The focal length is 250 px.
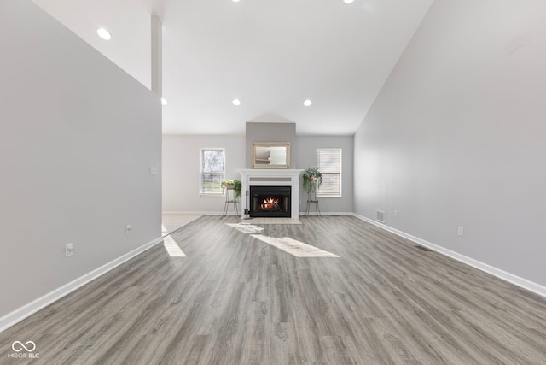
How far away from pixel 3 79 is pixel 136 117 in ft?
5.60

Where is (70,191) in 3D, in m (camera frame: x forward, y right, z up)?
(2.29, -1.87, -0.09)

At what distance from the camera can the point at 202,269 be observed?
289cm

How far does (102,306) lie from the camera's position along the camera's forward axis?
2.02 m

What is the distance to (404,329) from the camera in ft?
5.65

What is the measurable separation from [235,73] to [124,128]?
2.86 metres

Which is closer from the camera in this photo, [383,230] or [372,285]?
[372,285]

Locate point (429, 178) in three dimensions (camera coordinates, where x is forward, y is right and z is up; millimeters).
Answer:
(3900, 2461, 67)

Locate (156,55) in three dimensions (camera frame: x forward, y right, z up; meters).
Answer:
(3.93, -1.85, 2.01)

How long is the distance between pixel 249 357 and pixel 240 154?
22.3 ft

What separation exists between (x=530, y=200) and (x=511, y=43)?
1.65 metres

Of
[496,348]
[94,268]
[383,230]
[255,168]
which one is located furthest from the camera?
[255,168]

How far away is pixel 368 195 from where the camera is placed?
6.34m

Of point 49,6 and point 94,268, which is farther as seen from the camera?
point 49,6

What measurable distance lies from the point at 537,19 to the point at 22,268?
4.94 m

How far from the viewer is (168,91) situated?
5.80 meters

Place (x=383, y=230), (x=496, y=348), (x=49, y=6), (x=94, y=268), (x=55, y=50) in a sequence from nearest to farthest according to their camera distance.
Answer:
1. (x=496, y=348)
2. (x=55, y=50)
3. (x=94, y=268)
4. (x=49, y=6)
5. (x=383, y=230)

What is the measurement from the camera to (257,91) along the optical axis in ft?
19.0

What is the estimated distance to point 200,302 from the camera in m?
2.10

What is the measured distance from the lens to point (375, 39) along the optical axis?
446 centimetres

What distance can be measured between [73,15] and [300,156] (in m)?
5.82

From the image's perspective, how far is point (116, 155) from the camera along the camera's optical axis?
298cm

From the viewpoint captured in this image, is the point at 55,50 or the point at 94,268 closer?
the point at 55,50
